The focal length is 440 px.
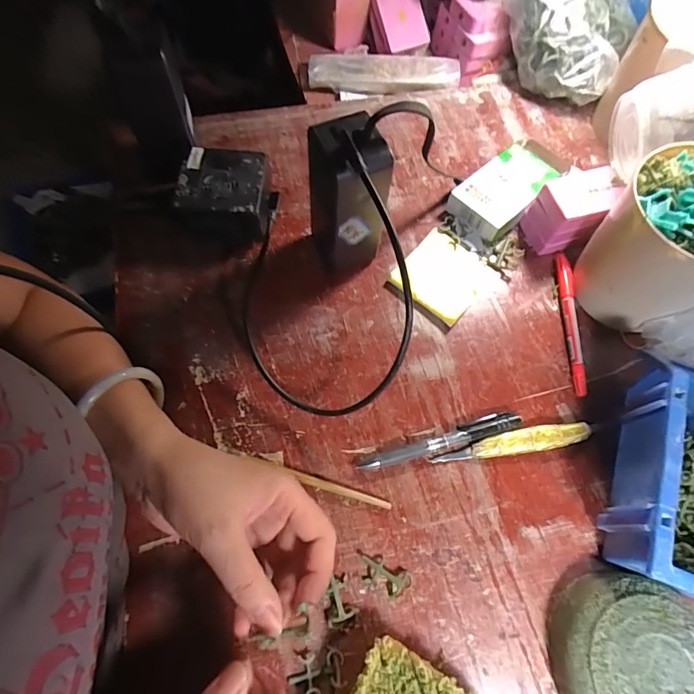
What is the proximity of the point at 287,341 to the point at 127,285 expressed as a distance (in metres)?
0.162

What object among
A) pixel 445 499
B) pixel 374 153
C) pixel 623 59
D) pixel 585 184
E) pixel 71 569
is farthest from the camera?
pixel 623 59

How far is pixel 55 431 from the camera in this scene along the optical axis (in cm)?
23.4

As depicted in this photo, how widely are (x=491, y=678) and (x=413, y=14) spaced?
27.16 inches

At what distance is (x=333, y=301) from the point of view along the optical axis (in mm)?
415

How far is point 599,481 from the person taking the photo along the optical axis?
1.183ft

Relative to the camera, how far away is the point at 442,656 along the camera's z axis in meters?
0.308

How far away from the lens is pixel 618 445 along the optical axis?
1.186 ft

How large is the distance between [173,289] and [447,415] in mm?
275

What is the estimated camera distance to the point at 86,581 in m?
0.230

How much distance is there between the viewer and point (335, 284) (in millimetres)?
420

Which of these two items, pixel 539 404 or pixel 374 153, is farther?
pixel 539 404

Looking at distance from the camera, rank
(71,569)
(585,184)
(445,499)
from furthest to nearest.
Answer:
(585,184) → (445,499) → (71,569)

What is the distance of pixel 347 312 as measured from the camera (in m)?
0.412

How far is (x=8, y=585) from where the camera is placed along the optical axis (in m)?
0.200

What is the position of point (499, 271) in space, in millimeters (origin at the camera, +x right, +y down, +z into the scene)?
(150, -74, 437)

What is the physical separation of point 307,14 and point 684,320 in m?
0.695

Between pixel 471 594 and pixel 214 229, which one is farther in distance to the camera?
pixel 214 229

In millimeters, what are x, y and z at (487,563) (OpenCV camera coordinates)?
(105, 162, 332)

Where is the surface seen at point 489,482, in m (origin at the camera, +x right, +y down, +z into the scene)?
(0.114, 0.108, 0.355)

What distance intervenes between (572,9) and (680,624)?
554 mm

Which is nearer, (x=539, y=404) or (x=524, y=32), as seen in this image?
(x=539, y=404)

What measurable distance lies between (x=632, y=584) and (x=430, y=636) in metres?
0.143
